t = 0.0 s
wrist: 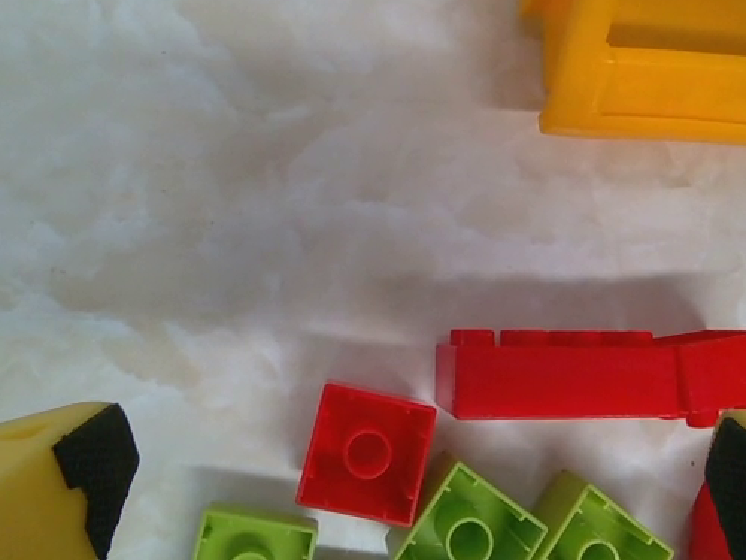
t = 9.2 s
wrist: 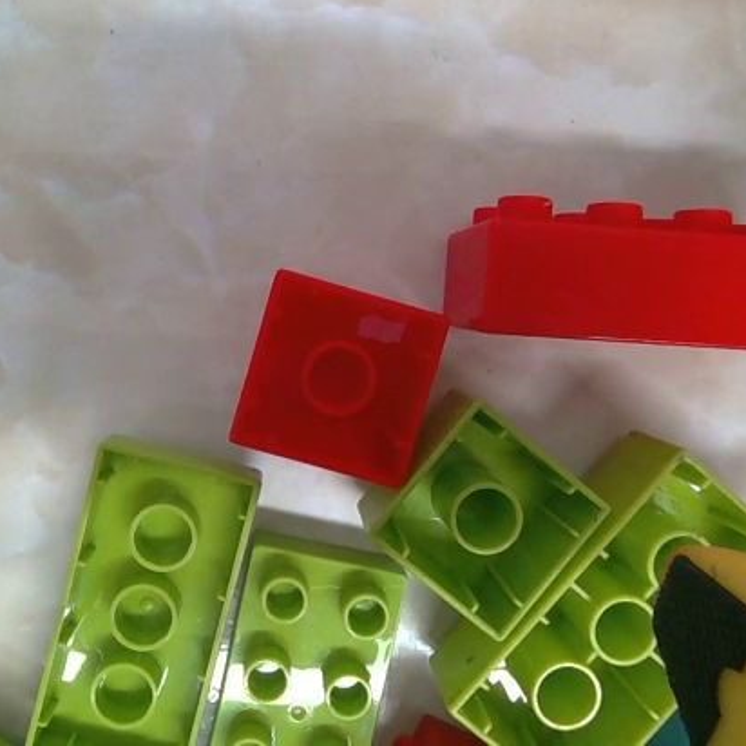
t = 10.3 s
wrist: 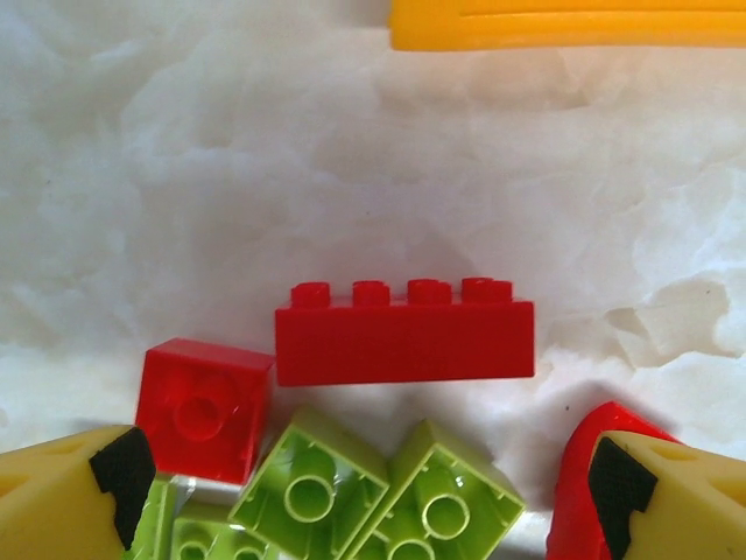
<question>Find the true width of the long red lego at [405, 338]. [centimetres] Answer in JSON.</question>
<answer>{"value_cm": 2.0}</answer>
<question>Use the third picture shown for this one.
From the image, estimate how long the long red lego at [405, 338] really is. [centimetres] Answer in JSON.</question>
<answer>{"value_cm": 6.3}</answer>
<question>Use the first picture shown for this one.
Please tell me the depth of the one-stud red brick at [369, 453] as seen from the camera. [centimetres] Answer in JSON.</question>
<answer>{"value_cm": 16.0}</answer>
